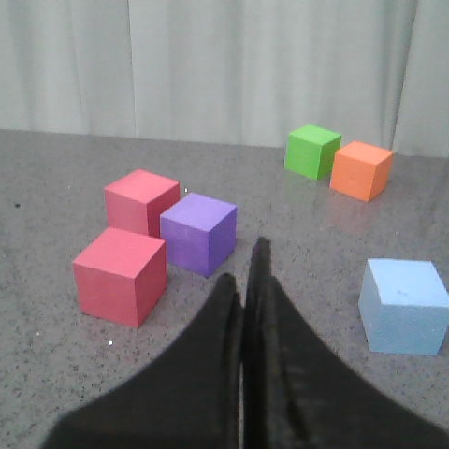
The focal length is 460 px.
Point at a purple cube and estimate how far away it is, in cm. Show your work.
Location: (198, 224)
Endpoints: (187, 269), (207, 197)
Apparent size = sqrt((207 - 187)^2 + (269 - 197)^2) = 75 px
True size: about 8.1 cm
Depth = focal length * true size / apparent size = 460 * 8.1 / 75 = 49.7 cm
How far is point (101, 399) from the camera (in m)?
0.062
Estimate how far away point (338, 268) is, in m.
0.508
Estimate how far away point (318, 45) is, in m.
0.706
